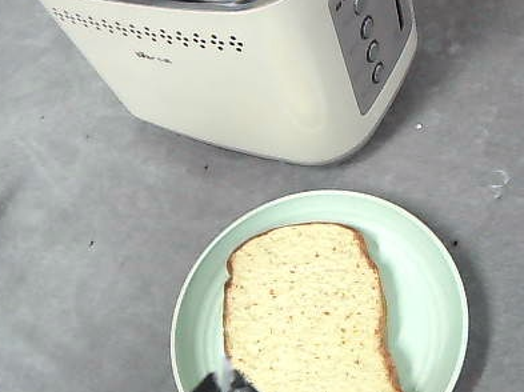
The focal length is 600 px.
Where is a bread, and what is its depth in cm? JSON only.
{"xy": [304, 306], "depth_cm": 41.0}
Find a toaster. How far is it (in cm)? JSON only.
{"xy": [260, 54], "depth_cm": 35.9}
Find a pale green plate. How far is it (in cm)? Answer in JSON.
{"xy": [423, 287], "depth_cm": 40.0}
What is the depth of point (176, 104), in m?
0.471
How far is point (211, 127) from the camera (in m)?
0.480
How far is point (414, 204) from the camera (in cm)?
43.6
